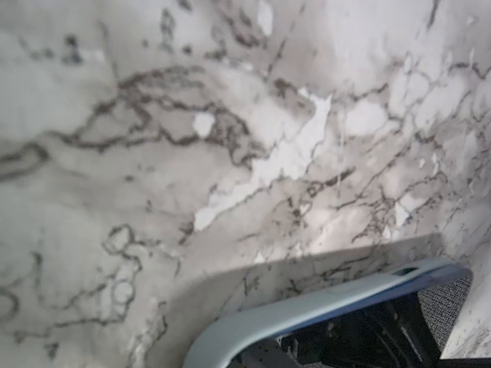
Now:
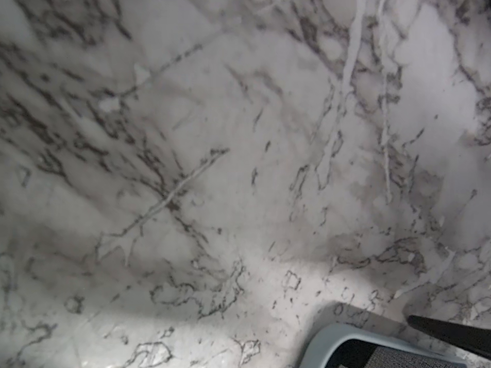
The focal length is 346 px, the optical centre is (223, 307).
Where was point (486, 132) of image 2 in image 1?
out of view
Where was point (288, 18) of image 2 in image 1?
out of view
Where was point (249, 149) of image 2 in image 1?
out of view
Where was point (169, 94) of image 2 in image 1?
out of view
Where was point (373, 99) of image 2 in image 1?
out of view
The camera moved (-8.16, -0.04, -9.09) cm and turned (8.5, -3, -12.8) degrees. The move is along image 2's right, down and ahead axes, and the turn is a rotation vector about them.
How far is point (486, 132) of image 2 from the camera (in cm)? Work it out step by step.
Match in image 1: out of view, so can't triangulate
Estimated depth ≈ 16.0 cm
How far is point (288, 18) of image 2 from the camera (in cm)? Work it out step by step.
Match in image 1: out of view, so can't triangulate
Estimated depth ≈ 9.4 cm
